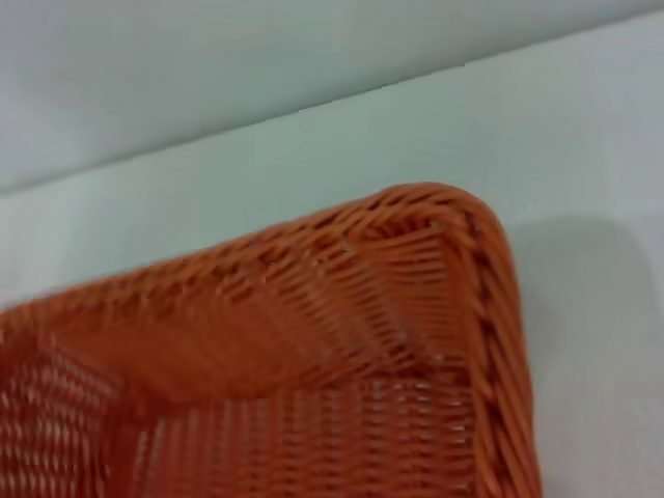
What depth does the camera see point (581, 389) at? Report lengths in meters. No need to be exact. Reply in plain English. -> Point (581, 389) lies at roughly 0.31 m from the camera.
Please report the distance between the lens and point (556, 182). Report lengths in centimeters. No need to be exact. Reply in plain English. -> Point (556, 182) appears at a camera distance of 37 cm.
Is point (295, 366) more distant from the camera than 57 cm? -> no
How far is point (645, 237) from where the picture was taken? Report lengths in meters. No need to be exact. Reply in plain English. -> The distance from the camera to point (645, 237) is 0.33 m.
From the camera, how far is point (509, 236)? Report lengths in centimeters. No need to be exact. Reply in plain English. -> The distance between the lens and point (509, 236) is 37 cm.
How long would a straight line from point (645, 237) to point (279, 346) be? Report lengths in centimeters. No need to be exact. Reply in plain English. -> Between point (645, 237) and point (279, 346), the distance is 20 cm.
